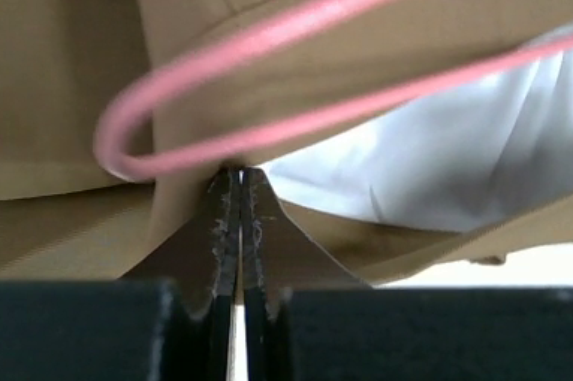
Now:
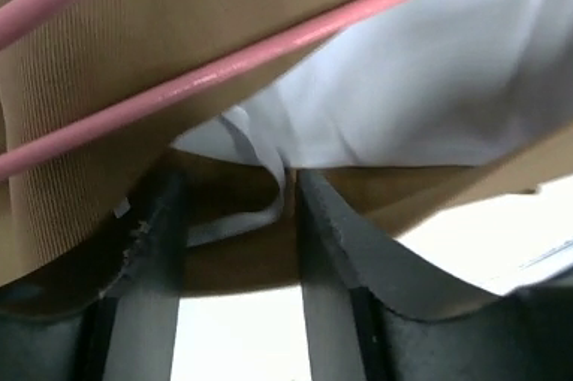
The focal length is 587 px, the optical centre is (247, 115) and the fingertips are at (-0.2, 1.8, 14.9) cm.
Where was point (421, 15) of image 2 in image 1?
[439, 105]
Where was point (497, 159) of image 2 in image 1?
[480, 228]
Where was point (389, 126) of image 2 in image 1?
[405, 192]
